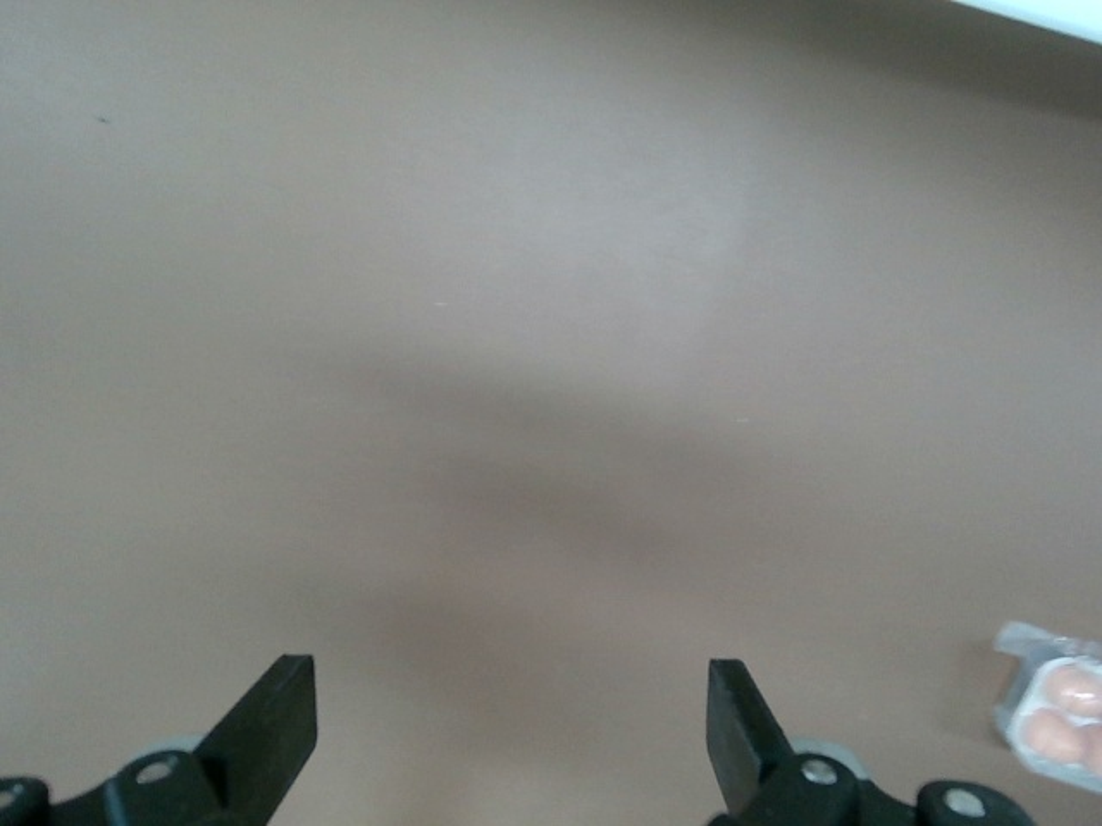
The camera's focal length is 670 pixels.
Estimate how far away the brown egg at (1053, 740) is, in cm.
57.2
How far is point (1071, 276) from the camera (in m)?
0.541
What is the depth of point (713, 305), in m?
0.557
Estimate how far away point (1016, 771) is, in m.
0.625
